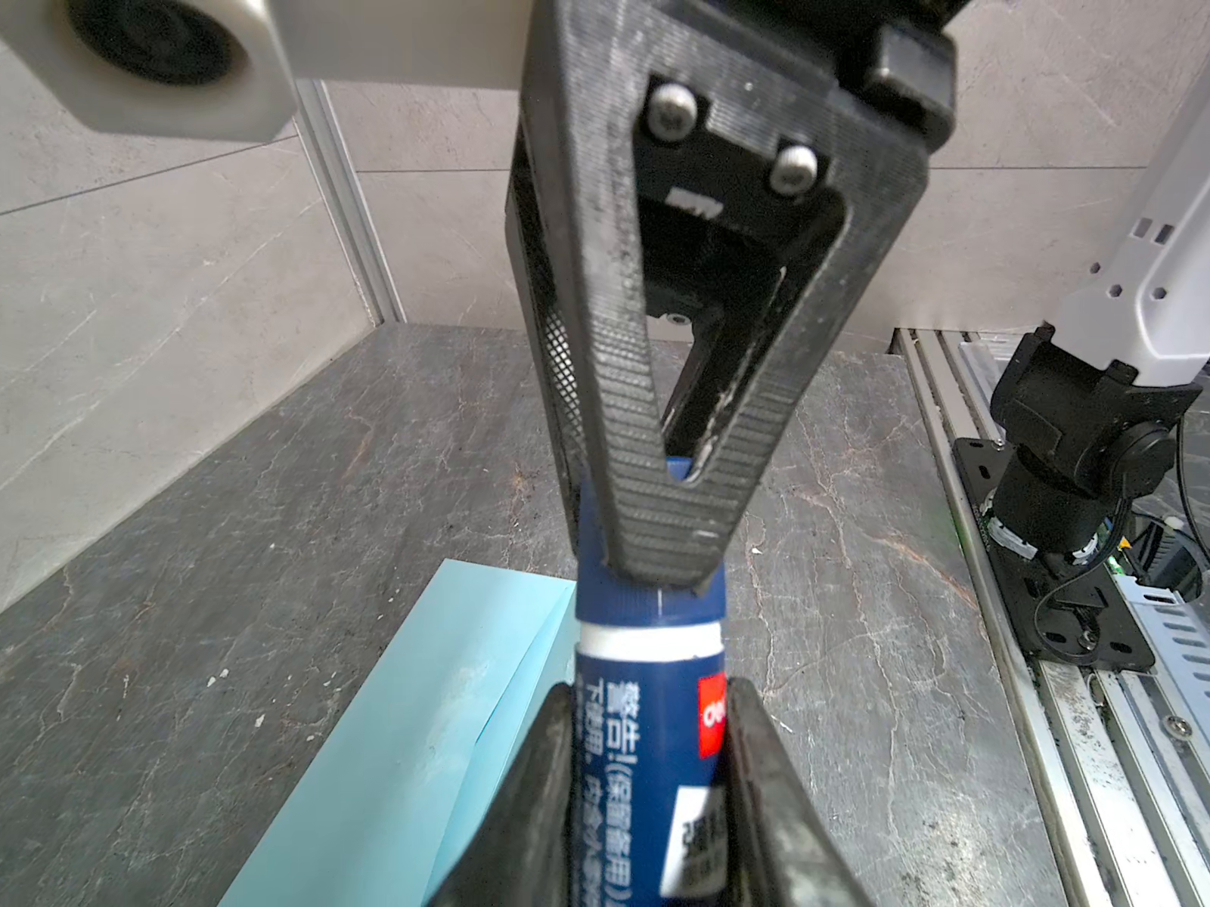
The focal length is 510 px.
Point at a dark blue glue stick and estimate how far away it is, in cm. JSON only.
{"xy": [651, 845], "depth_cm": 7.1}
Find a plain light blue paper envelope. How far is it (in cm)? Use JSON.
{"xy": [374, 826], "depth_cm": 26.5}
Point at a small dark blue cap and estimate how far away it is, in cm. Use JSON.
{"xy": [611, 602], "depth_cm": 7.7}
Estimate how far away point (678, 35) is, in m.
0.069
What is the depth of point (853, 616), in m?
0.343
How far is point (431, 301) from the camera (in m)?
0.765
